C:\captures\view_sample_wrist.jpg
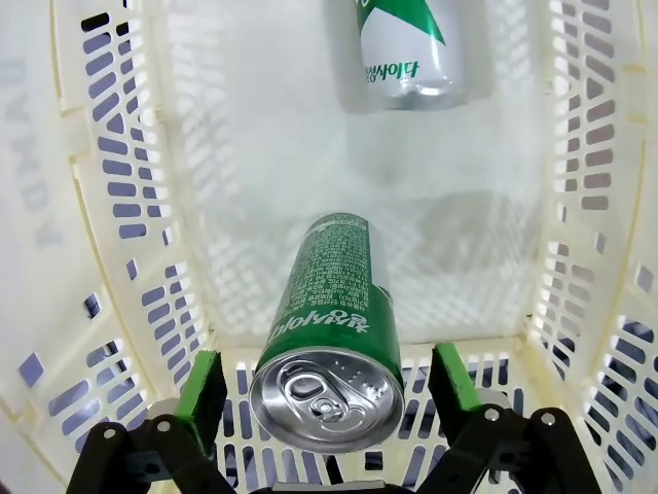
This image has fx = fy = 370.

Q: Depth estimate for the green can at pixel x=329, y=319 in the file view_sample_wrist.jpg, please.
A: 12 cm
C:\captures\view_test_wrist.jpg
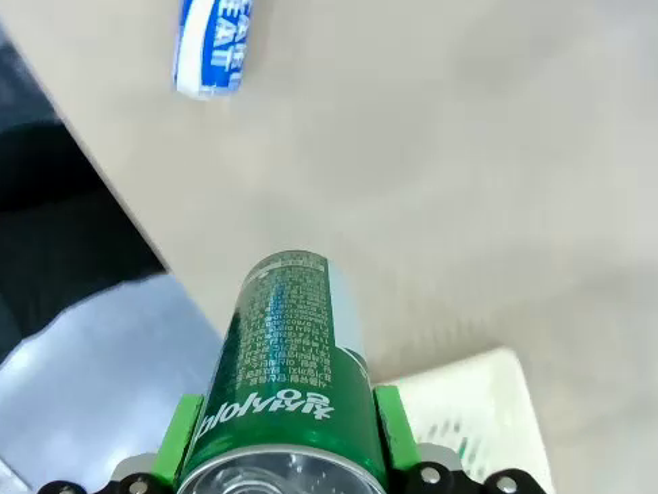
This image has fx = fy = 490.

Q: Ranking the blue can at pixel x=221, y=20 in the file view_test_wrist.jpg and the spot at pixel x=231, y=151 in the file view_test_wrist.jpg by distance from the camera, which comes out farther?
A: The spot at pixel x=231, y=151 in the file view_test_wrist.jpg
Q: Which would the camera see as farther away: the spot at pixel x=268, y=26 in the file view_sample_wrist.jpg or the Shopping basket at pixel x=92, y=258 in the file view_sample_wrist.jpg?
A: The spot at pixel x=268, y=26 in the file view_sample_wrist.jpg
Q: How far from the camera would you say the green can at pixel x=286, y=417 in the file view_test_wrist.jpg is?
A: 10 cm
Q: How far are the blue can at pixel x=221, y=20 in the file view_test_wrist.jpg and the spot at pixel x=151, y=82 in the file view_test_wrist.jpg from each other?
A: 10 cm
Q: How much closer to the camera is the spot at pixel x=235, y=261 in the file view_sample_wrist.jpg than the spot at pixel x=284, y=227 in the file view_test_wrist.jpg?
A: 17 cm
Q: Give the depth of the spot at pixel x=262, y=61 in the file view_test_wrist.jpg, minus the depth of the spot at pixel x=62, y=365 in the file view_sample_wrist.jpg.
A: 24 cm
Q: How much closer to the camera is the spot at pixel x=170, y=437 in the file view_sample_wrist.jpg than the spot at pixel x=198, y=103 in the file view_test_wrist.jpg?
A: 29 cm
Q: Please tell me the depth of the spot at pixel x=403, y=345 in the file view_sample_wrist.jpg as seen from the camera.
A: 26 cm
